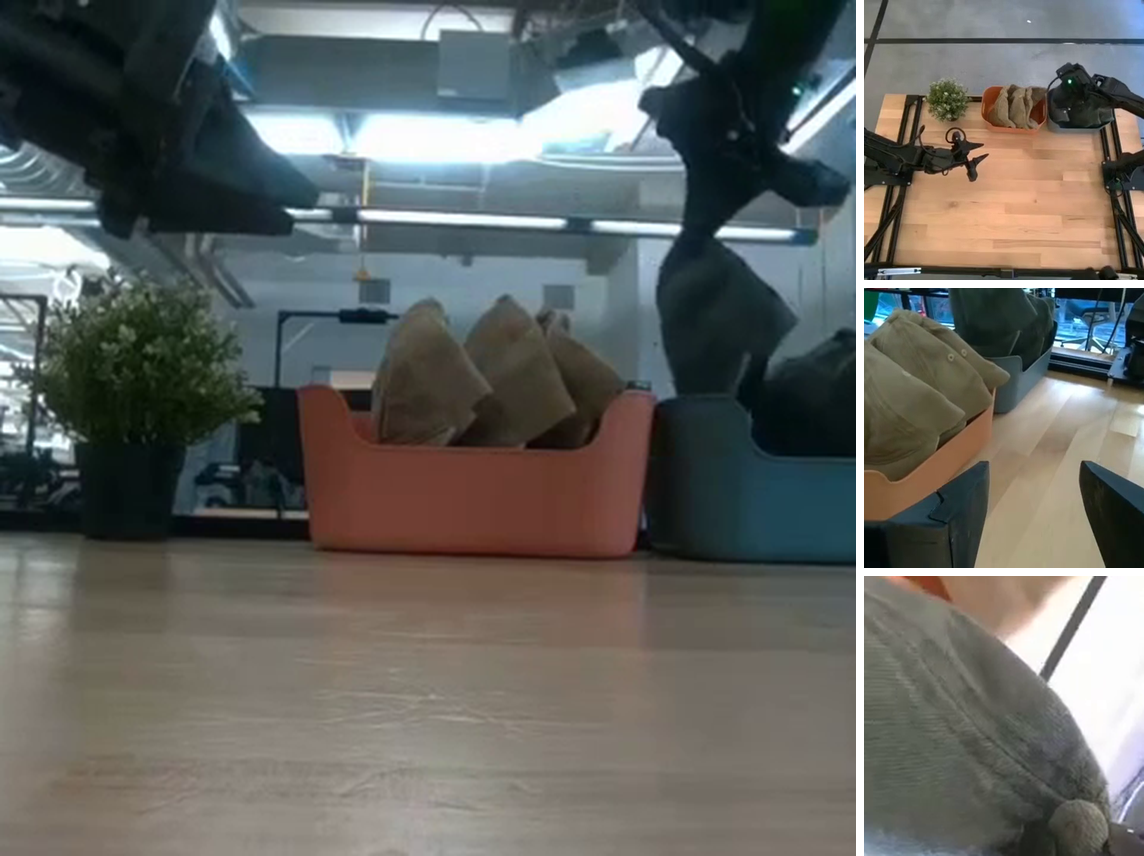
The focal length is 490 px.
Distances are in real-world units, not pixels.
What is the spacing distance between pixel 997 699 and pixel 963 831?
0.030 meters

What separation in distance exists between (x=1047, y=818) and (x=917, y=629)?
0.171ft

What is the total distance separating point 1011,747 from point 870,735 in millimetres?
29

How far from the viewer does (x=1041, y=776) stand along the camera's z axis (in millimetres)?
103

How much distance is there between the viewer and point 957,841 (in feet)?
0.310

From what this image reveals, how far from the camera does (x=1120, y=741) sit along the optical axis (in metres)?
2.569

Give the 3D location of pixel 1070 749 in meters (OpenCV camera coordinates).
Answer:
(0.014, 0.007, 0.106)

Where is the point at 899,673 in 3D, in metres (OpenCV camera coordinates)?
(-0.022, -0.009, 0.108)

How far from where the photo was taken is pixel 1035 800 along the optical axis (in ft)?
0.331

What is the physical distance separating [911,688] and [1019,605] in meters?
0.120

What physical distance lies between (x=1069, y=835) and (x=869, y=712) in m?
0.048

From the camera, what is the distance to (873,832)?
9.4 centimetres

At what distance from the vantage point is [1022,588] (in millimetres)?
214

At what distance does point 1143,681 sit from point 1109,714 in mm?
254

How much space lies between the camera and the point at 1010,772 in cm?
10.2

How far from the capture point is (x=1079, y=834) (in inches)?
3.72

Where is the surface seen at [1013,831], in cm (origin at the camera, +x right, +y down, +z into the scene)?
(0.2, 2.3, 9.8)

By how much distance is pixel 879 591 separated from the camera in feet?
0.402
